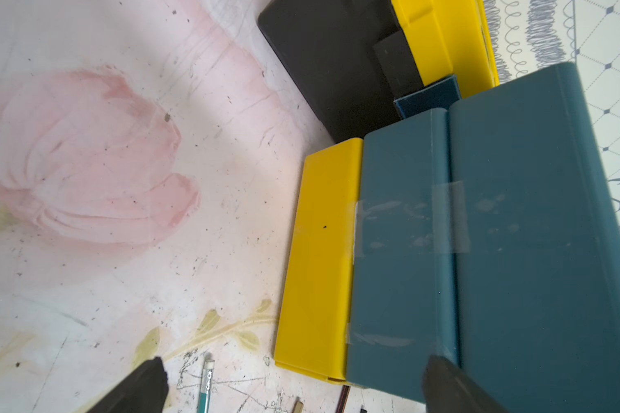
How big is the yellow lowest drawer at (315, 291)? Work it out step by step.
Actual size ≈ 20.2 cm
Edges: (309, 375), (326, 148)
Apparent size = √((326 − 309)² + (375 − 148)²) = 228 px
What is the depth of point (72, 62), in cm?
16.8
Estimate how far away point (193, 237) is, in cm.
21.2
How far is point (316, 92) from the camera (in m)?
0.329
